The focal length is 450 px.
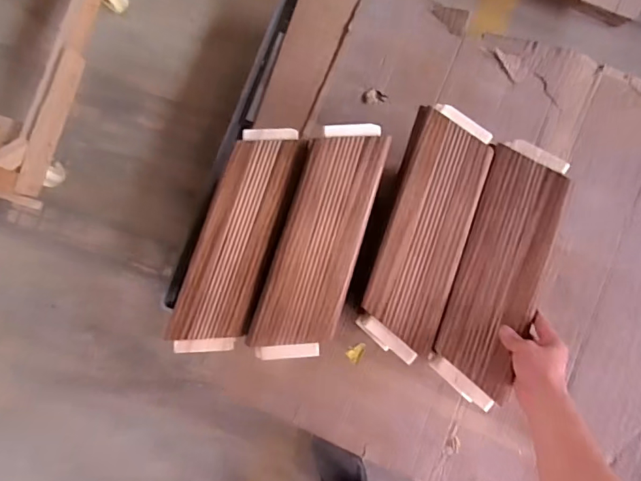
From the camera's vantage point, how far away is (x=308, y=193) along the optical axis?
2.287 ft

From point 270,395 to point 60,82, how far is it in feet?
2.868

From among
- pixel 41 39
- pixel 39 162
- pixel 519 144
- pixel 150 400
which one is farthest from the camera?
pixel 41 39

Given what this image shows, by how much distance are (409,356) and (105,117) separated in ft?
3.471

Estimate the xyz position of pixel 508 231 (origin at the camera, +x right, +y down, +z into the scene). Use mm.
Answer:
(279, -14, 663)

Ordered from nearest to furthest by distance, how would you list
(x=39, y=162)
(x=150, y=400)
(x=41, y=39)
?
(x=39, y=162) → (x=150, y=400) → (x=41, y=39)

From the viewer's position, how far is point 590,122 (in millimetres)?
1045

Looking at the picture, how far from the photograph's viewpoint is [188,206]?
1269 mm

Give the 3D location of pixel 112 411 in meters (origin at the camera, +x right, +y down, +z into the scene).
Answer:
(-0.554, 0.454, 1.190)

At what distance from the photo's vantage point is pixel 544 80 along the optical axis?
1048mm

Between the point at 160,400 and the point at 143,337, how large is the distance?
0.173 metres

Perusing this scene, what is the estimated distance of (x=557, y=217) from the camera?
0.644m

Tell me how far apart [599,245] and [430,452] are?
1.969ft

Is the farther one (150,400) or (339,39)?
(150,400)

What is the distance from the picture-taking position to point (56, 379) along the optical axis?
120.3 cm

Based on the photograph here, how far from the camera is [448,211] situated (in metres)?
0.689

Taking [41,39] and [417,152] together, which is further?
[41,39]

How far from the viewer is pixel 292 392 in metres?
0.986

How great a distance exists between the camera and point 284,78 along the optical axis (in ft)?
3.527

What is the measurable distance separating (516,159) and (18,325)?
1.302m

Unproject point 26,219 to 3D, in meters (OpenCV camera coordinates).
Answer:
(-0.821, -0.058, 1.245)

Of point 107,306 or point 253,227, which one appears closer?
point 253,227

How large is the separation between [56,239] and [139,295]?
0.281 m
